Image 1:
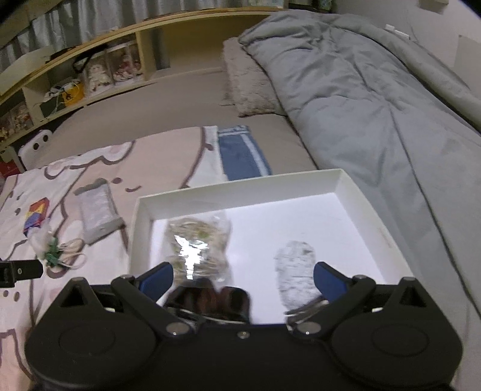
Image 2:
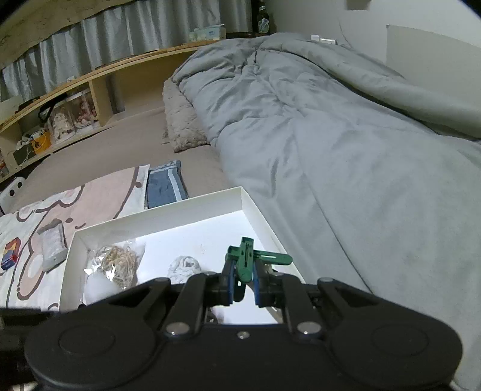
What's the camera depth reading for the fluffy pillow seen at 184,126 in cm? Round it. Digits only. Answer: 64
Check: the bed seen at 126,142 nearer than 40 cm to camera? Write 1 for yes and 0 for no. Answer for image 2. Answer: 0
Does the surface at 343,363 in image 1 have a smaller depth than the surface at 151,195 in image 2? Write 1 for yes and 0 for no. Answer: 1
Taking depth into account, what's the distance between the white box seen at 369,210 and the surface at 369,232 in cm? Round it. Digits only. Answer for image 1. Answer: 3
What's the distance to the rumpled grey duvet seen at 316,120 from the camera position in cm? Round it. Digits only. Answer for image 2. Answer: 34
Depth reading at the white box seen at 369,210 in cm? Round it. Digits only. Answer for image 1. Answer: 28
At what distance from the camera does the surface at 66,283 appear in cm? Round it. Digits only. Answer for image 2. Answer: 23
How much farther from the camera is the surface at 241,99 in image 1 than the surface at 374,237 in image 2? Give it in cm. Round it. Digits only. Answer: 39
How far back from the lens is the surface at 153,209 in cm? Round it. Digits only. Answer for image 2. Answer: 35
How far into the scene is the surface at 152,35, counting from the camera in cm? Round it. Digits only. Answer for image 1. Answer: 81
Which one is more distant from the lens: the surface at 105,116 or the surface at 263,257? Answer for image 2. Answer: surface at 105,116
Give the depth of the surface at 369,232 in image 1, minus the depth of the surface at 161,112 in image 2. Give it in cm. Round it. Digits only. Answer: -63
